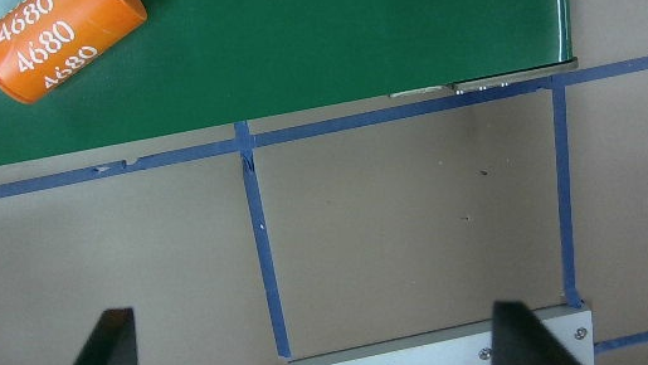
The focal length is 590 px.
| the orange cylinder at x=86, y=9 ahead of fingertips along the gripper's pointing direction | 15.8 centimetres |
| TCP lateral offset to the orange cylinder at x=86, y=9 | left 10.7 centimetres |
